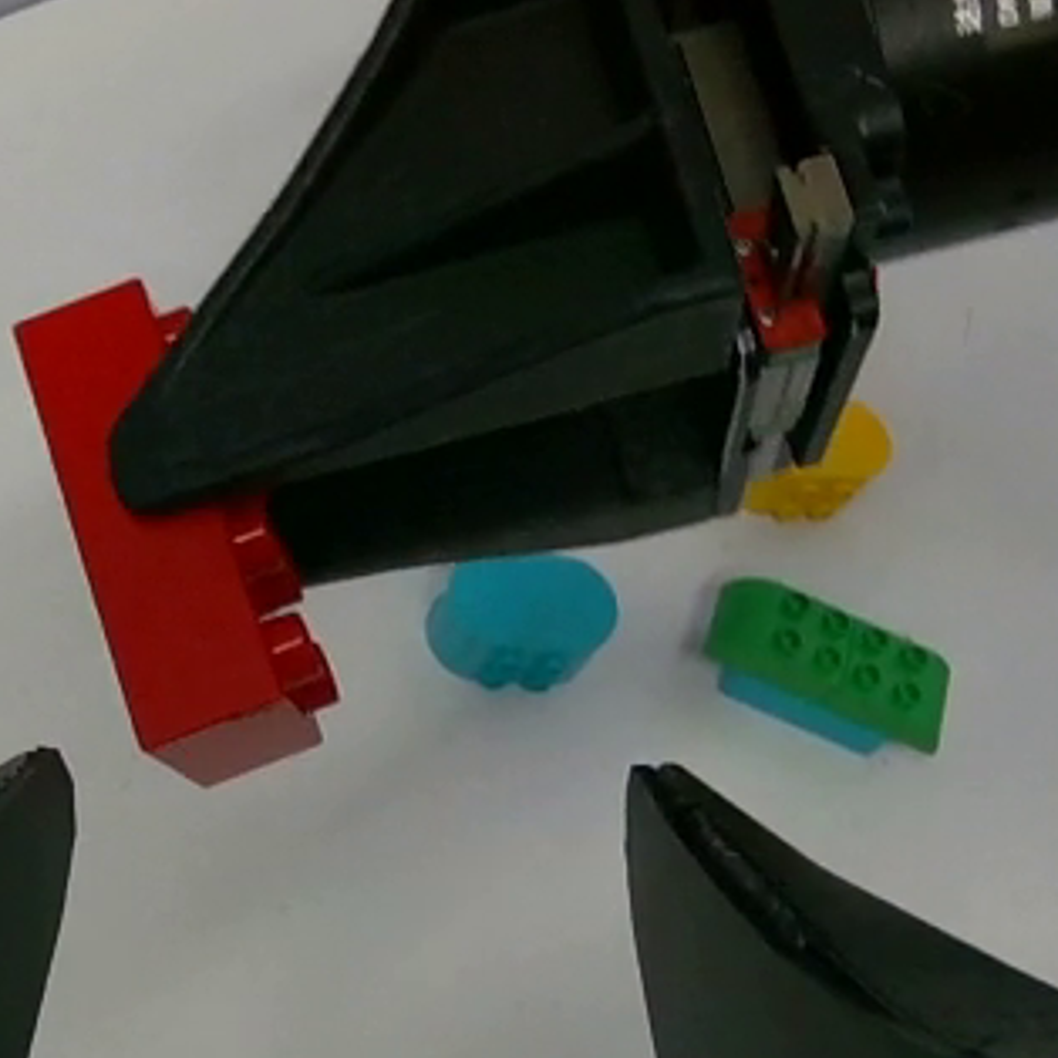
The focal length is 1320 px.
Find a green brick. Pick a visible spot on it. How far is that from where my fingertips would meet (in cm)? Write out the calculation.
Where the fingertips would meet: at (343, 782), depth ≈ 14.9 cm
Green brick: at (780, 635), depth ≈ 47.3 cm
Ahead = object depth − fingertip depth = 47.3 − 14.9 = 32.4 cm
Right of the fingertips ≈ 14.4 cm
Down from the fingertips ≈ -1.4 cm
Distance = √(ahead² + right² + down²) = √(32.4² + 14.4² + (-1.4)²) = 35.5 cm
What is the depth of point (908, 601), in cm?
54.1
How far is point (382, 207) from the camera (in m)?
0.168
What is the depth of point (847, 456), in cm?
52.2
